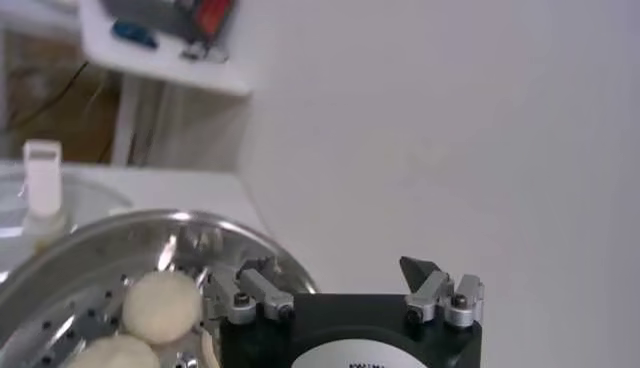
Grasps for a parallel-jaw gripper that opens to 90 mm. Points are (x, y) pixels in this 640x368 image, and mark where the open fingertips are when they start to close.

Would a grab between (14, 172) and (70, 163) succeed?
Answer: Yes

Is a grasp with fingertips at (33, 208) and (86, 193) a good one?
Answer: No

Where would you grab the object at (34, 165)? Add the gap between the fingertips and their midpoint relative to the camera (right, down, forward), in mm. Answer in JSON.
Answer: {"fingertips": [[15, 174], [69, 174]], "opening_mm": 60, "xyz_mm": [-413, -20, 484]}

